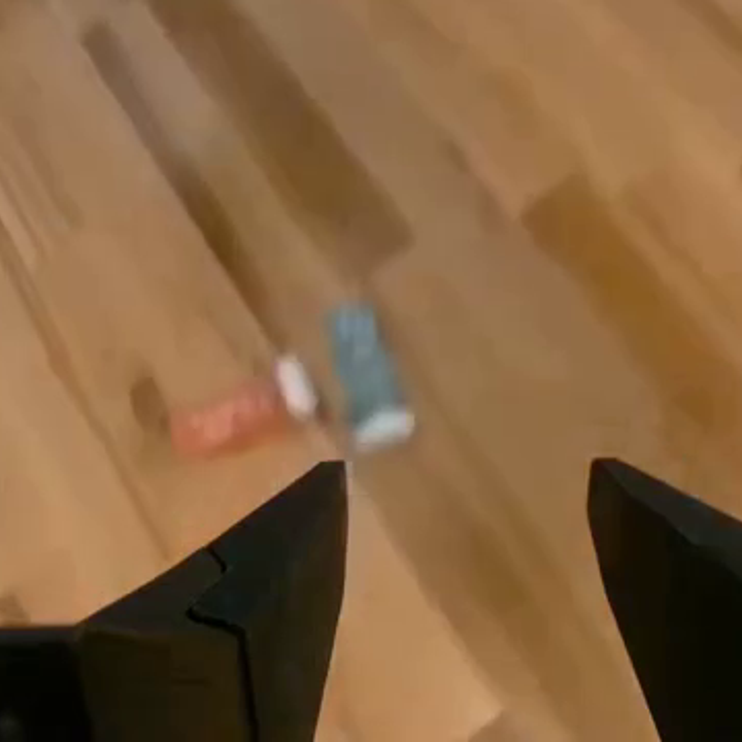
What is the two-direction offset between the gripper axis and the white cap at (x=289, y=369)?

6.8 cm left and 5.1 cm down.

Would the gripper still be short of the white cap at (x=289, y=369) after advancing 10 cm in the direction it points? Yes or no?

Yes.

